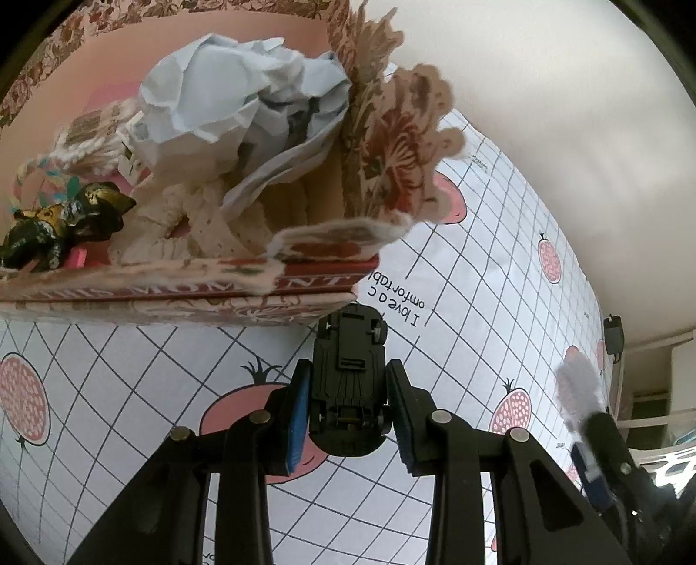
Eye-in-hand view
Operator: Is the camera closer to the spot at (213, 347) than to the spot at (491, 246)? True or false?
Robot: True
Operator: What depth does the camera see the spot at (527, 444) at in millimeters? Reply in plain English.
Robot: I'd estimate 55 millimeters.
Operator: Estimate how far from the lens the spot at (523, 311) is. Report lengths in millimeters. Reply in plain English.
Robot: Roughly 228 millimeters from the viewpoint.
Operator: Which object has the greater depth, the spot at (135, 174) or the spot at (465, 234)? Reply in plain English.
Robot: The spot at (465, 234) is further away.
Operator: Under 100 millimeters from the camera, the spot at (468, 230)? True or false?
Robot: False
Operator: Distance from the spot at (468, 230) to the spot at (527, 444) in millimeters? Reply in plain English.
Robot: My estimate is 204 millimeters.
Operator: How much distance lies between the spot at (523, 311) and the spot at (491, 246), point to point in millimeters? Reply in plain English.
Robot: Approximately 75 millimeters.
